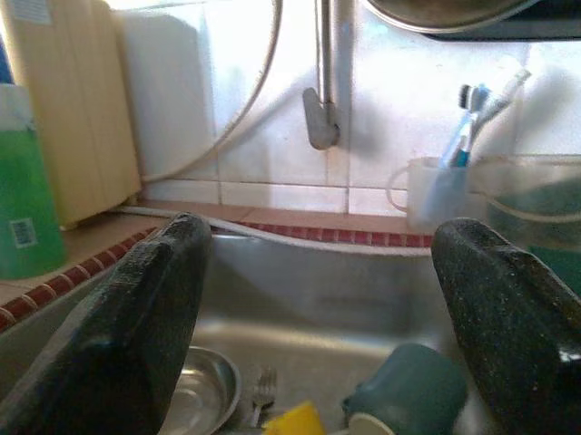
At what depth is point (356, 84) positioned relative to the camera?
447 millimetres

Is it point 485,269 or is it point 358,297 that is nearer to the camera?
point 485,269

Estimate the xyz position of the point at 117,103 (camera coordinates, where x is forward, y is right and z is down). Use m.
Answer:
(0.485, -0.229, -0.143)

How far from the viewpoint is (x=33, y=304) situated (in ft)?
1.009

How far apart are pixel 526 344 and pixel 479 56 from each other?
1.405ft

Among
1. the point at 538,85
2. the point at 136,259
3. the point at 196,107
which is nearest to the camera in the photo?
the point at 136,259

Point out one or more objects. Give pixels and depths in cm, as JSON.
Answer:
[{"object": "teal cup", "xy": [408, 399], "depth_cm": 30.9}, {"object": "fork", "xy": [262, 390], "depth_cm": 40.4}]

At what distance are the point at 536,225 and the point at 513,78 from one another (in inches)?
5.34

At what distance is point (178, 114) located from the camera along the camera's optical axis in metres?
0.520

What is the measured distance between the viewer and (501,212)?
348 mm

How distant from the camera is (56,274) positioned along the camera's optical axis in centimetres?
34.9

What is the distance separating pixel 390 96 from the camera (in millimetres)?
441

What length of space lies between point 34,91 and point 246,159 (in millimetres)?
250

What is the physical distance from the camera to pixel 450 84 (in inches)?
16.57

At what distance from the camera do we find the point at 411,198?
42.2 cm

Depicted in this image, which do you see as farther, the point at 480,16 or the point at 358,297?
the point at 358,297

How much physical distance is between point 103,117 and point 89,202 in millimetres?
110

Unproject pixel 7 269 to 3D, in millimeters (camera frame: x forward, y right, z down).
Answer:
(332, -256, 53)
